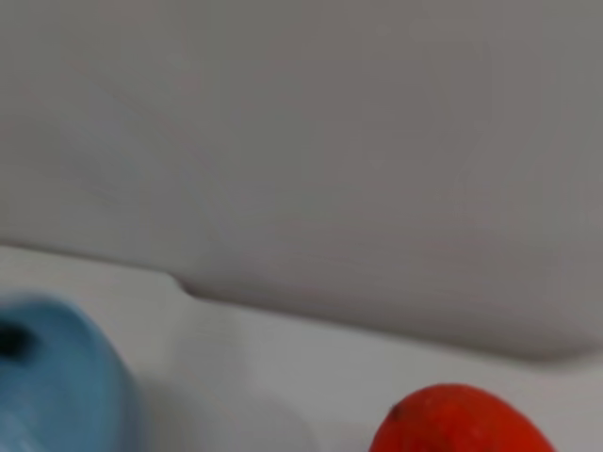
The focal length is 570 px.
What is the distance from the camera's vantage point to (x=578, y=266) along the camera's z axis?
1.195ft

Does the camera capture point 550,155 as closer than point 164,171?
Yes

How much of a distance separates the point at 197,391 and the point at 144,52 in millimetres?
258

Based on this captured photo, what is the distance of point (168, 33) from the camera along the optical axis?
0.352 meters

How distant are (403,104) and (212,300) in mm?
294

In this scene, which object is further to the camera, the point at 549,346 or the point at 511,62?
the point at 549,346

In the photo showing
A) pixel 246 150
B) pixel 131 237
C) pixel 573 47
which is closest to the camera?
pixel 573 47

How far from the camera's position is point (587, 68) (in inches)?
10.65

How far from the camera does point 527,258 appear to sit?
0.374 meters

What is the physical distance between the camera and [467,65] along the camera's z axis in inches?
11.52

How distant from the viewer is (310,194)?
40.8 cm

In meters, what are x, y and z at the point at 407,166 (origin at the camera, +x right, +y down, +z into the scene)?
(0.062, -0.038, 0.356)

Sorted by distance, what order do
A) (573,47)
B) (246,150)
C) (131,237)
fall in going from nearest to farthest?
(573,47), (246,150), (131,237)

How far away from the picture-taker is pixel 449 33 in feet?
0.930

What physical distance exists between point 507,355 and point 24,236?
50.0 centimetres

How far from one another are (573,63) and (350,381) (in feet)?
0.880

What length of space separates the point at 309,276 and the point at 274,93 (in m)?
0.176

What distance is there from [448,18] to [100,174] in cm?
32.9

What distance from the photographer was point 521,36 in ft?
0.890

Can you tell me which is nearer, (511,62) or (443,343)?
(511,62)

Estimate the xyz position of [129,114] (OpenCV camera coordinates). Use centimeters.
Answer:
(-13.0, -8.3, 41.9)

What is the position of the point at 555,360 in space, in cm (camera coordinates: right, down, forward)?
(18.3, 9.9, 42.7)

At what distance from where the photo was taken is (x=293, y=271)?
0.481m
